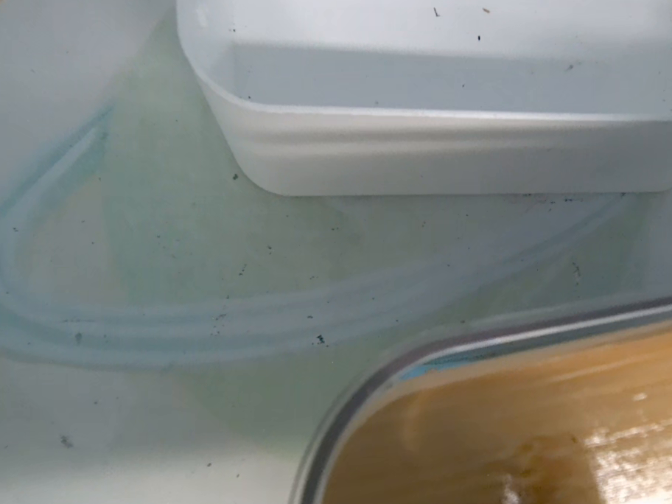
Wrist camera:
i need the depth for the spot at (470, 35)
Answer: About 0.191 m.
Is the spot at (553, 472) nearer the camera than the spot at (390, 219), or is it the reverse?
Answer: The spot at (553, 472).
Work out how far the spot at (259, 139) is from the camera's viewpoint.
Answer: About 0.143 m.
